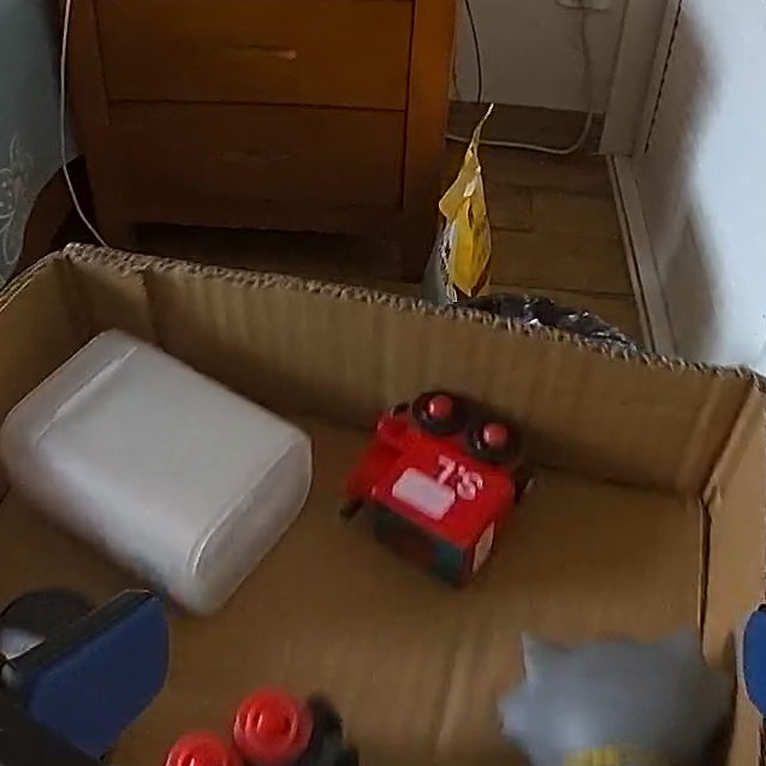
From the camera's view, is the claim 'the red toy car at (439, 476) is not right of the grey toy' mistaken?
no
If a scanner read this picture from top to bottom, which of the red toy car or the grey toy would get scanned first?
the red toy car
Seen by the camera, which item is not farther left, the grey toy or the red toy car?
the grey toy
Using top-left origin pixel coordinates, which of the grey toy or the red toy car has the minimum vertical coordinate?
the red toy car
